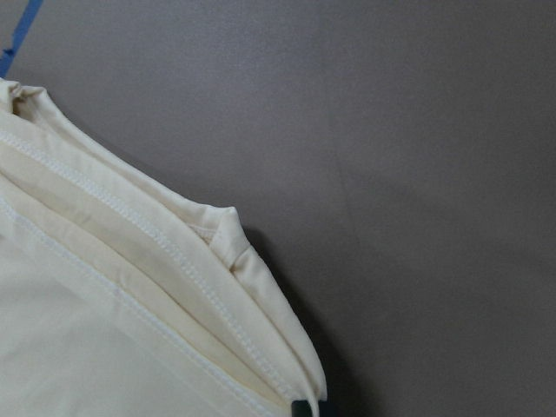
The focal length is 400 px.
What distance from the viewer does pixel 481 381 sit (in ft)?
0.57

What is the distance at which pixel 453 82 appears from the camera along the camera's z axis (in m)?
0.18

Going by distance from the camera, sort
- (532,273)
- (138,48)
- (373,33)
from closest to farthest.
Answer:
(532,273), (373,33), (138,48)

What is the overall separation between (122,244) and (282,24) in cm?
14.2

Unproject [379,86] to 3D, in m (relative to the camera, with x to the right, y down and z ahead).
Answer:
(0.048, -0.057, 0.191)

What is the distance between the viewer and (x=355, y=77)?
0.637ft

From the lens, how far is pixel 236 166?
0.684 ft

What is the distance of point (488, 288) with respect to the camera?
6.83 inches

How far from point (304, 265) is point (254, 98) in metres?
0.09

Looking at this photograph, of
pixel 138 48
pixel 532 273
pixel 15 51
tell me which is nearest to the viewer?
pixel 532 273

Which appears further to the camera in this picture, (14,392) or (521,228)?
(14,392)

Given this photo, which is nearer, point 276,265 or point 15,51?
point 276,265

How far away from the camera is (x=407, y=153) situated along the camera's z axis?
0.19 meters

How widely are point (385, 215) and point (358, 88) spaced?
6.2 cm

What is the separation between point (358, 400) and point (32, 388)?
0.19 meters

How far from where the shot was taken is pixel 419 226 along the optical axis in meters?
0.18

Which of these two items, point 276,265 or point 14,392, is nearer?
point 276,265

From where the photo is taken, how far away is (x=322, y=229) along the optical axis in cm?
19.5

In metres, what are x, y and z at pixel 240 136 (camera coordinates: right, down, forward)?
(-0.020, -0.037, 0.209)

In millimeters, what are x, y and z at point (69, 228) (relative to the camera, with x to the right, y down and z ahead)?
(-114, 11, 219)

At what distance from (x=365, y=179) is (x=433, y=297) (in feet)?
0.20

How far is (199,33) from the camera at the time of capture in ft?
0.72

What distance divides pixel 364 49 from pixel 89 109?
0.523 feet
